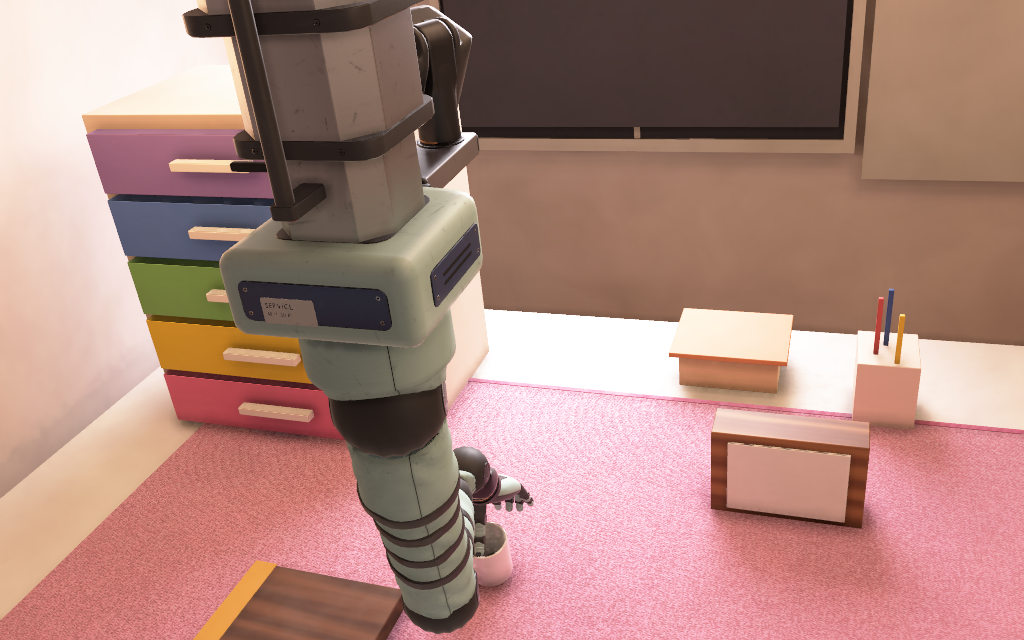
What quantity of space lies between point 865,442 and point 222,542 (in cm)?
122.0

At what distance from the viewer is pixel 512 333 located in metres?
2.456

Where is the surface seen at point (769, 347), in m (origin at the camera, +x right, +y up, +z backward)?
(0.579, -0.062, -2.080)

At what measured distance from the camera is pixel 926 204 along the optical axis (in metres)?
3.421

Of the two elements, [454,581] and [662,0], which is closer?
[454,581]

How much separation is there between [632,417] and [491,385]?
14.41 inches

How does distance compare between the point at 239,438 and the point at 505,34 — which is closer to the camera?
the point at 239,438

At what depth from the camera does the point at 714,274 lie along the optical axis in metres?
3.824

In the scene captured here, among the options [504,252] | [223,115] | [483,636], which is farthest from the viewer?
[504,252]

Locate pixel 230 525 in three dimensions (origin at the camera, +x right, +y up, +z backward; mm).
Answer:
(-565, -412, -1856)

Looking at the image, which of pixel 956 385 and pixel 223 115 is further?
pixel 956 385

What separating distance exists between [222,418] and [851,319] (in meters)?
2.586

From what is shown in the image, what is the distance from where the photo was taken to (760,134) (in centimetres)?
340.9

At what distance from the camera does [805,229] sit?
3.611m

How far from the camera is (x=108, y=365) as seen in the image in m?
2.444

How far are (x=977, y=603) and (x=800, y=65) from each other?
2.212 metres

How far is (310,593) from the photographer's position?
5.303ft

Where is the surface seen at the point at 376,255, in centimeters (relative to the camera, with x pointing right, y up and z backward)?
(-10.6, 5.1, -72.6)

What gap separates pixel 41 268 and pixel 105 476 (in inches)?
21.40

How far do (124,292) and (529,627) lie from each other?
5.045 ft

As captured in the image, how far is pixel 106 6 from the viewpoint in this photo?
7.720ft

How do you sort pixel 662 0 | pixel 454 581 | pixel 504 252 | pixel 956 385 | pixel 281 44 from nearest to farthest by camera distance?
pixel 281 44, pixel 454 581, pixel 956 385, pixel 662 0, pixel 504 252

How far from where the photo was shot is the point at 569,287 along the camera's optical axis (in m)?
4.072
